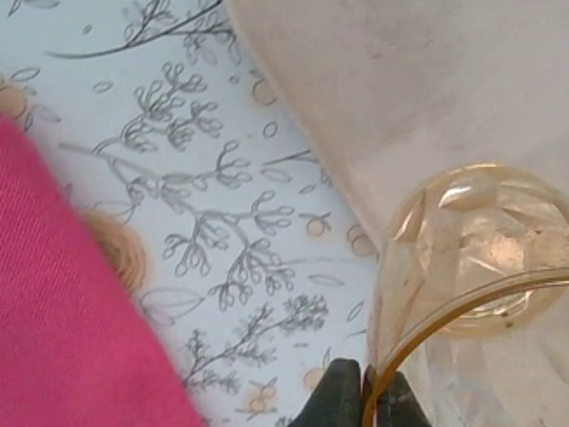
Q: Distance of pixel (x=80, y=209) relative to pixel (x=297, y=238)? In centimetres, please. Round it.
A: 9 centimetres
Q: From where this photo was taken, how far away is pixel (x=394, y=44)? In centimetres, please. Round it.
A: 24 centimetres
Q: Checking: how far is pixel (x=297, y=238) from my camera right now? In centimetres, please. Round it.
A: 27 centimetres
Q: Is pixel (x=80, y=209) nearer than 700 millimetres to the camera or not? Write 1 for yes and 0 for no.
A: 1
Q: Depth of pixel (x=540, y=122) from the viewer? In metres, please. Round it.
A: 0.24 metres
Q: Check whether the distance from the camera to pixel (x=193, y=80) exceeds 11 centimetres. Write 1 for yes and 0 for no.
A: 1
